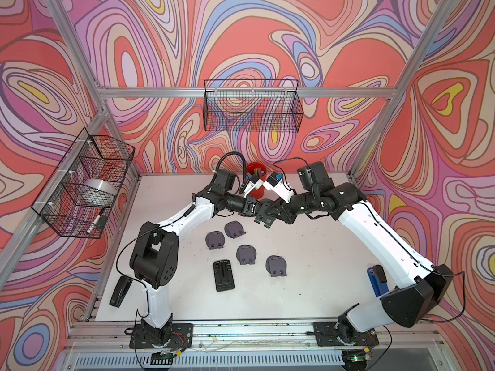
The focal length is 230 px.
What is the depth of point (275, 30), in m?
0.782
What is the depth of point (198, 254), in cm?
94.0
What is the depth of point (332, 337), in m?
0.743
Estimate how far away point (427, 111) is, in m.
0.781
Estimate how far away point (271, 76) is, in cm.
89.5
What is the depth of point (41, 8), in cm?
66.4
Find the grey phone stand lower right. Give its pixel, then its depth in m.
(276, 266), 0.894 m
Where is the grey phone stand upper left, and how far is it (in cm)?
(233, 229), 99.8 cm
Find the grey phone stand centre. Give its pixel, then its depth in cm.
(246, 254), 92.4 cm
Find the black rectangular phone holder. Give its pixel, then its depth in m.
(223, 275), 0.854 m
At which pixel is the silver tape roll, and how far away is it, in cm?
(93, 192), 70.8 cm
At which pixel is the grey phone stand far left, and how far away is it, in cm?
(215, 240), 96.9 cm
